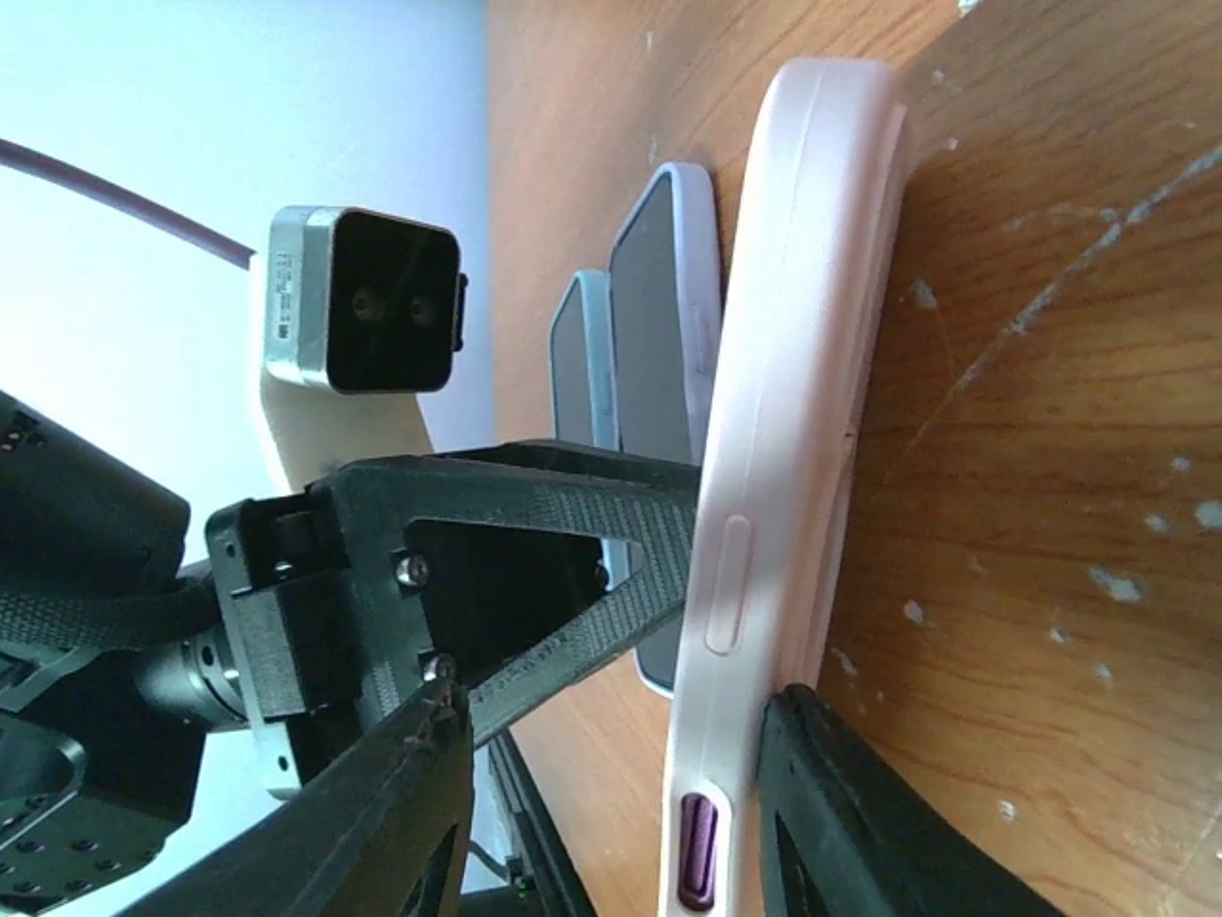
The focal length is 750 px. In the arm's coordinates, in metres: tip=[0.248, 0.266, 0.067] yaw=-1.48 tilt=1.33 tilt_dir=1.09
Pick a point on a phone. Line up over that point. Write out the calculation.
Phone: at (663, 268)
Spot straight below the gripper: (1011, 675)
Error right in the picture: about -0.104 m
Error up in the picture: about 0.093 m
Picture right, in the arm's axes = (cos(yaw), sin(yaw)) = (cos(-1.48), sin(-1.48)) = (0.091, -0.996)
Picture up, in the arm's axes = (-sin(yaw), cos(yaw)) = (0.996, 0.091)
Move = error right * picture right + error up * picture up = -0.104 * (0.091, -0.996) + 0.093 * (0.996, 0.091) = (0.083, 0.112) m
Goal = tip + move = (0.248, 0.266) + (0.083, 0.112) = (0.331, 0.378) m
Distance to move = sqrt(0.083^2 + 0.112^2) = 0.139 m
Already lined up (within 0.02 m)? 0.139 >= 0.02, so no
